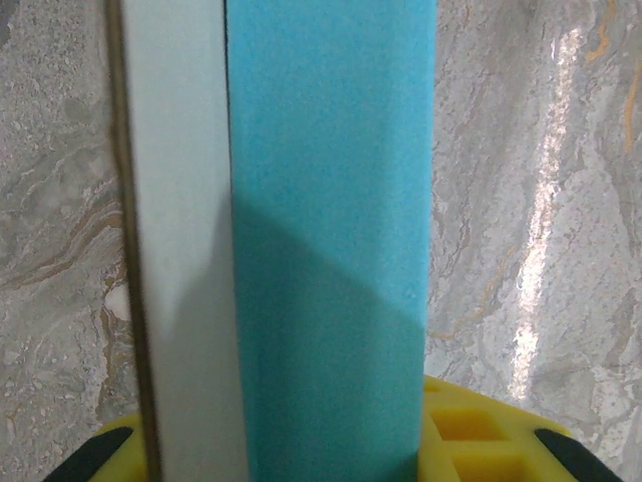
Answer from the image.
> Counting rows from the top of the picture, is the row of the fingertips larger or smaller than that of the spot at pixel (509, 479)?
smaller
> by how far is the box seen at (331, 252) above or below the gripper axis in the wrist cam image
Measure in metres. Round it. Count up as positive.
0.05
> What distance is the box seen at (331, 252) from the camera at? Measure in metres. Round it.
0.05
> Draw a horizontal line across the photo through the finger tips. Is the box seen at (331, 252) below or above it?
above
